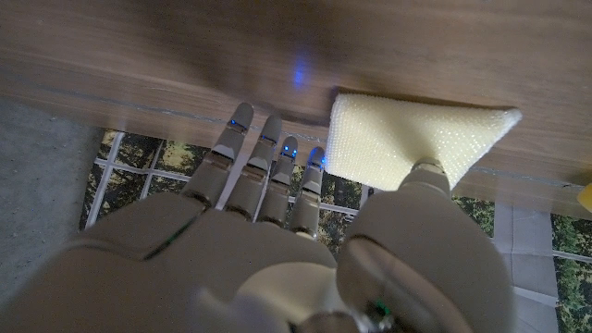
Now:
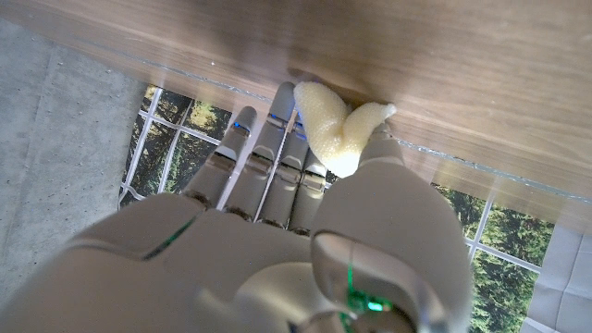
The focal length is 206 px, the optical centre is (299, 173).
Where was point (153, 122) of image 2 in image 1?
[113, 170]
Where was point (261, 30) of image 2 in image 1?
[347, 83]
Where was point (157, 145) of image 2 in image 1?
[121, 195]
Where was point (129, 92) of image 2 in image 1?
[78, 140]
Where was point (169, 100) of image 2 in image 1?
[133, 143]
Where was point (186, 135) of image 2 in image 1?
[160, 178]
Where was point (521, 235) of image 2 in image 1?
[474, 215]
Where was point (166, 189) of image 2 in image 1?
hidden
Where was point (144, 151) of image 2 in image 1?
[104, 204]
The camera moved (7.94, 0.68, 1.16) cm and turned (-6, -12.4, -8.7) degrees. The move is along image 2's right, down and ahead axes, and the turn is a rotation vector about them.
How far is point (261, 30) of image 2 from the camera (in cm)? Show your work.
Same point in image 1: (347, 83)
Lens distortion: small, but non-square pixels can throw off triangulation
Depth by eye ~ 9.6 cm
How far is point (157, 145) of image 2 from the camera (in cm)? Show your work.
Same point in image 1: (121, 195)
Lens distortion: small
Corrected for the turn = (121, 195) rotated by (6, 12.4, 8.7) degrees = (188, 152)
Shift in x = 188 - 157 = 31 px
Pixels from centre = 188 - 299 = -111 px
Depth = (focal length * move right - pixels from centre * move ahead) / shift = (206 * 7.94 - (-111) * 1.16) / 31 = (1635.64 - (-128.76)) / 31 = 1764.4 / 31 = 56.9 cm
